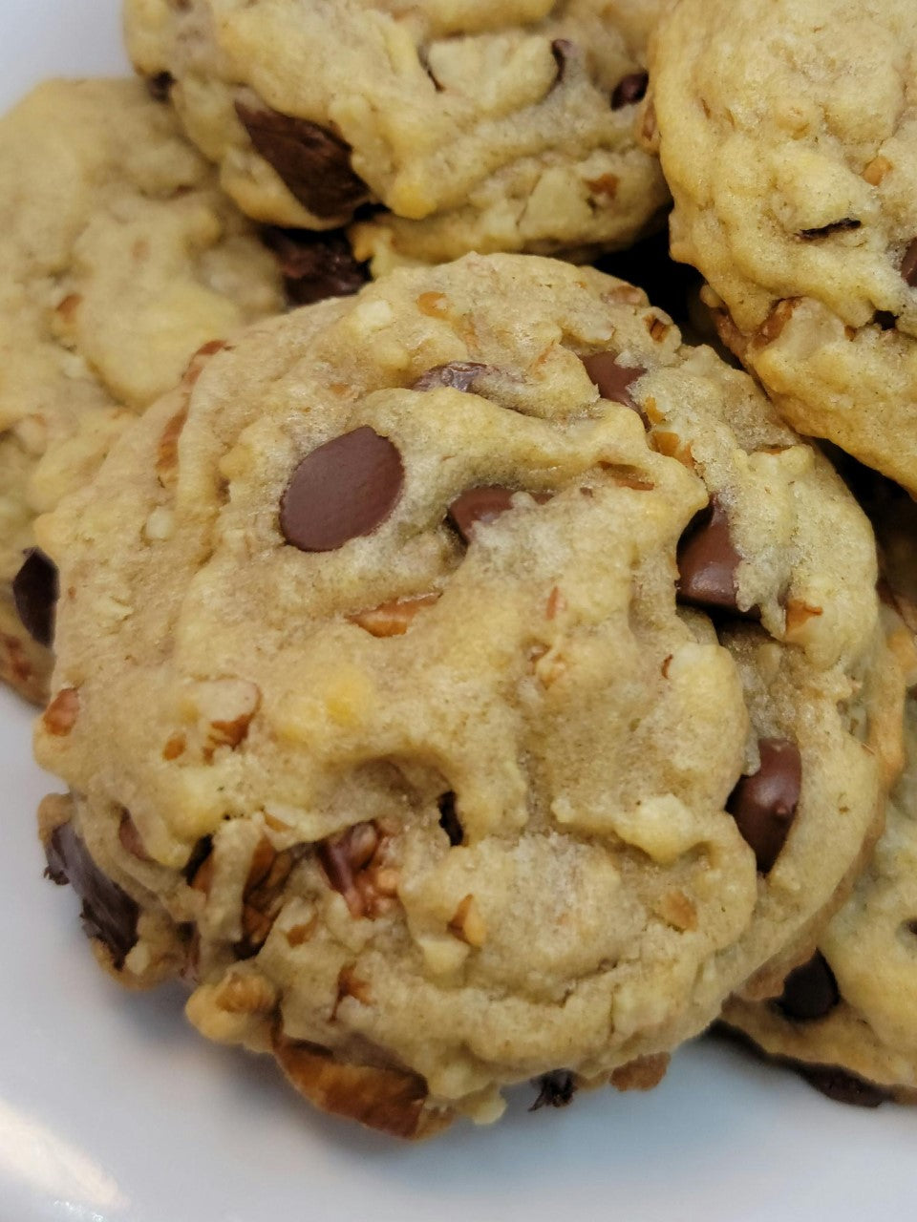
the cookie at (465, 689) width ... 7.0 centimeters
the chocolate chip at (93, 894) overall length ... 1.2 centimeters
the cookie at (465, 689) z distance from camera ... 13.8 centimeters
